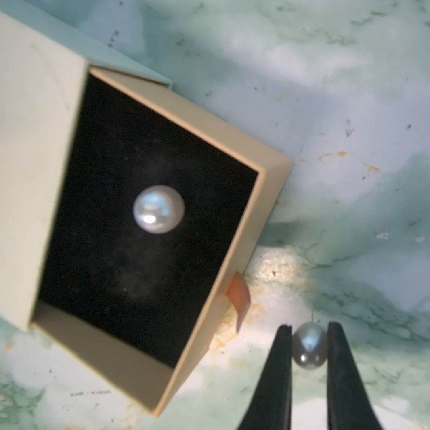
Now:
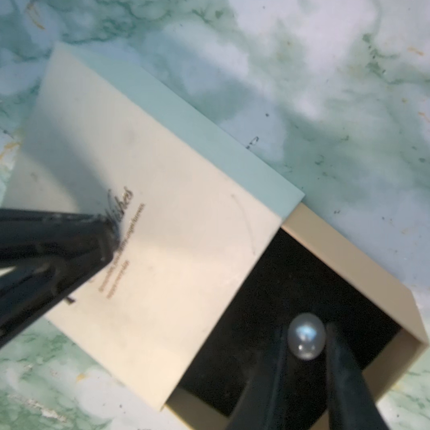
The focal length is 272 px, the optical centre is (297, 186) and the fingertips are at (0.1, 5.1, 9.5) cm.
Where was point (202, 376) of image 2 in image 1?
[77, 291]
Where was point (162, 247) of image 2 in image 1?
out of view
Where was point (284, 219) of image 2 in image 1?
[95, 63]
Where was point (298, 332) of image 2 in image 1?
[144, 201]
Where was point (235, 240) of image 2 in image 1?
[48, 99]
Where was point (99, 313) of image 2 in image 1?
out of view
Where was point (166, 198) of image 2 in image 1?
out of view
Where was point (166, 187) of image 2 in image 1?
out of view
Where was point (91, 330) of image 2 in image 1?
out of view
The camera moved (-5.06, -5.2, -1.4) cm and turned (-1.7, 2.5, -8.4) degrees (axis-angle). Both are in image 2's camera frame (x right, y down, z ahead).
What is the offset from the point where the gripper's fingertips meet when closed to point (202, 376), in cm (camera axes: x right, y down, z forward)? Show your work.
Match in image 1: (77, 291)
Lens distortion: small
With the camera's turn undone = (77, 291) rotated by (1.7, -2.5, 8.4) degrees = (46, 251)
Shift in x = 46 - 202 = -156 px
Pixels from centre = 46 - 297 = -251 px
Depth = (focal length * move right - pixels from centre * move ahead) / shift = (272 * (-5.06) - (-251) * (-1.4)) / (-156) = (-1376.32 - 351.4) / (-156) = -1727.72 / (-156) = 11.1 cm
Right of the camera: about -3.9 cm
Down from the camera: about 7.3 cm
From the fingertips = (right, down, depth) - fingertips = (-3.9, 7.3, 11.1) - (0.1, 5.1, 9.5) = (-4.0, 2.2, 1.6) cm
Between the fingers? no
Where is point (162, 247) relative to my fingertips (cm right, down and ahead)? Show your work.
Match in image 1: out of view, so can't triangulate
Estimated depth: about 9.4 cm
Right of the camera = (x - centre x) * depth / focal length = (162 - 297) * 9.4 / 272 = -4.7 cm
Down from the camera = (y - centre y) * depth / focal length = (247 - 186) * 9.4 / 272 = 2.1 cm
From the fingertips = (right, down, depth) - fingertips = (-4.7, 2.1, 9.4) - (0.1, 5.1, 9.5) = (-4.8, -3.0, -0.1) cm
Between the fingers? no
